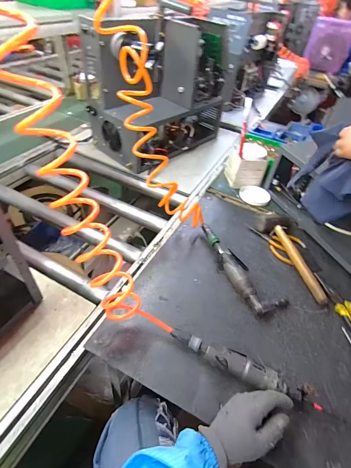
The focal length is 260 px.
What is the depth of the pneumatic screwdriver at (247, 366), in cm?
50.2
